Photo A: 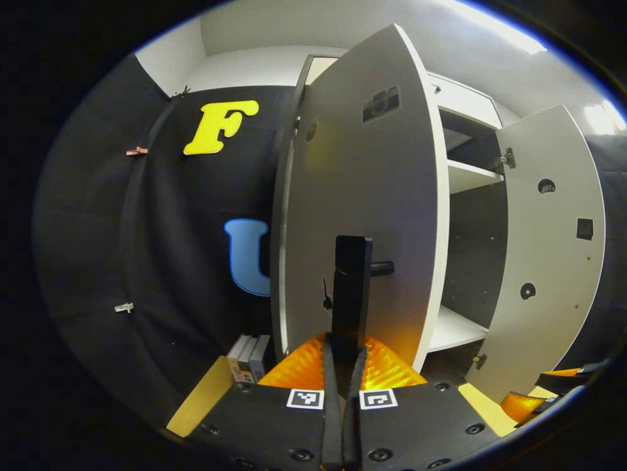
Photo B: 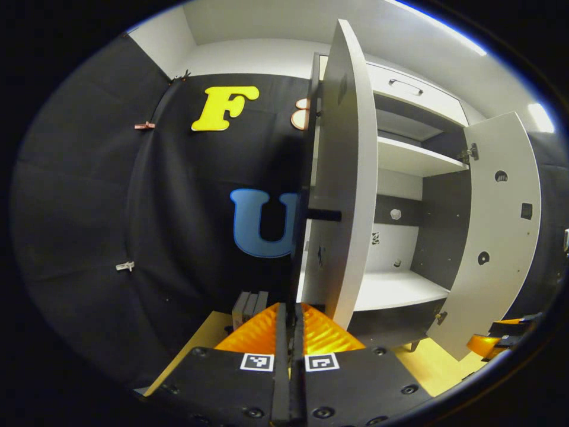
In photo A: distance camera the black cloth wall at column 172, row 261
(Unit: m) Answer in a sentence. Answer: By my estimate, the black cloth wall at column 172, row 261 is 0.447 metres from the camera.
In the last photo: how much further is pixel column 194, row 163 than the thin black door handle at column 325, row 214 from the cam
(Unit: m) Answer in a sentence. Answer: The range offset of pixel column 194, row 163 beyond the thin black door handle at column 325, row 214 is 0.324 metres.
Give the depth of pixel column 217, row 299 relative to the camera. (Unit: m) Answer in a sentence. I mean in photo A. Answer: From the lens, pixel column 217, row 299 is about 0.454 metres away.
